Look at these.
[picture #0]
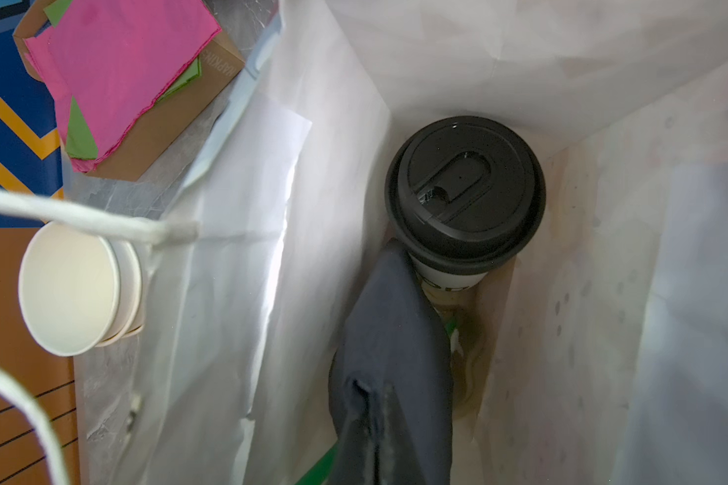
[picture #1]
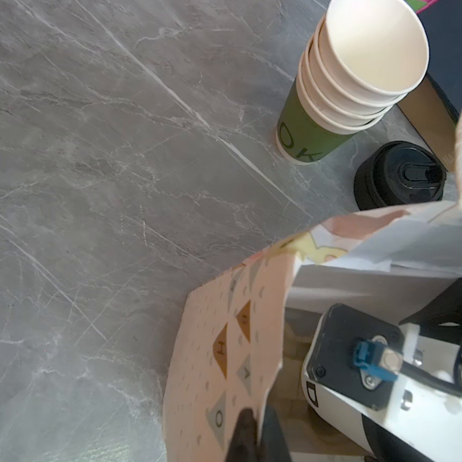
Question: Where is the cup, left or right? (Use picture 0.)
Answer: left

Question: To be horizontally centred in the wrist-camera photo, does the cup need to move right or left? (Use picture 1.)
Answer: left

